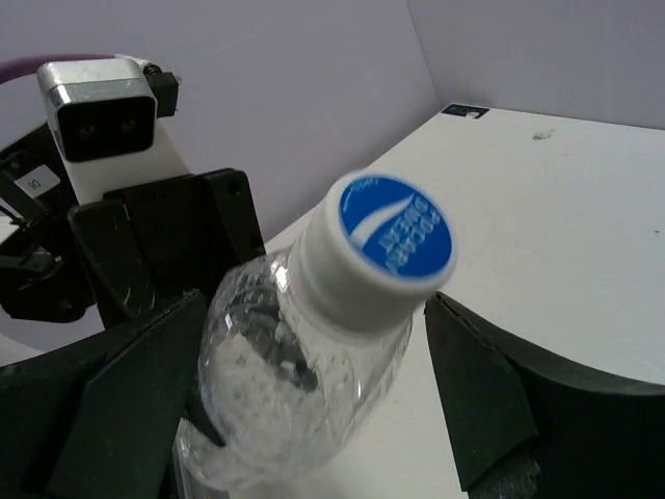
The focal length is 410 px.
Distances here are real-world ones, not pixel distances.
What distance is there between point (603, 203) and point (120, 308)? Tell me briefly.
=> It's about 53 centimetres.
Estimate how far from the lens point (342, 227) is. Tell me briefly.
=> Close to 8 centimetres.
Is point (63, 312) further away from the camera than point (120, 308)? Write 1 for yes and 0 for no.
=> 1
What's the z-distance of point (89, 171) from the camera? Tell me briefly.
=> 19 centimetres or so.
Which is closer to where the photo was taken from, point (83, 255) or point (603, 203)? Tell me briefly.
=> The nearer one is point (83, 255).
is point (534, 415) further away than 10 centimetres from cam
Write 1 for yes and 0 for no.
=> 0
What is the Euclidean distance between point (89, 171) and point (342, 227)? Tell me briefly.
=> Around 17 centimetres.
